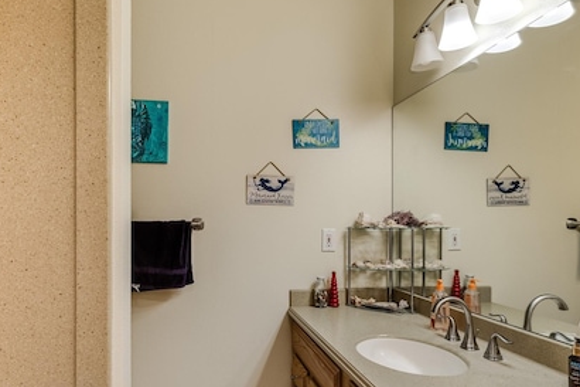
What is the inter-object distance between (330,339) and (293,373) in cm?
61

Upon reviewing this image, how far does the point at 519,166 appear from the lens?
1.47 meters

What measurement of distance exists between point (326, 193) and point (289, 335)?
31.3 inches

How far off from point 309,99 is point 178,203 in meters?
0.90

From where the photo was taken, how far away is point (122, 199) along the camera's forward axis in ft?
1.98

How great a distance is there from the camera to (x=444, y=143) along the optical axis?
6.16 ft

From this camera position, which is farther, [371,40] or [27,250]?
[371,40]

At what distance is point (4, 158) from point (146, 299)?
4.76 ft

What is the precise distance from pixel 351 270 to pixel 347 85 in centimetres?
100

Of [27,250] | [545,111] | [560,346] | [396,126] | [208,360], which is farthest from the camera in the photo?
[396,126]

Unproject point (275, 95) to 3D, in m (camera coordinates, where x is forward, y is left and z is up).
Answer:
(2.05, 0.10, 0.51)

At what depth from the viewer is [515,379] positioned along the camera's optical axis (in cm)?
109

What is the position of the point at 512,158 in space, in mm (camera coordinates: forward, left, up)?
(1512, -806, 116)

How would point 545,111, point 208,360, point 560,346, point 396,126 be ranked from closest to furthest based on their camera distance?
point 560,346
point 545,111
point 208,360
point 396,126

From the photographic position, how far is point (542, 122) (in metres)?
1.39

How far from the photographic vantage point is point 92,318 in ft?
1.69

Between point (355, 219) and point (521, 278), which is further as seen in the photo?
point (355, 219)

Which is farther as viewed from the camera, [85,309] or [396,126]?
[396,126]

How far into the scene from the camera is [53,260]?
0.52 meters

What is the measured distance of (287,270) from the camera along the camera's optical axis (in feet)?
6.48

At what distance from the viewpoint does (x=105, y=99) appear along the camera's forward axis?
56cm

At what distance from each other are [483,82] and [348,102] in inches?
25.9

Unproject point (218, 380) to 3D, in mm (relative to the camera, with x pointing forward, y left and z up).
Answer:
(1825, 386, -997)
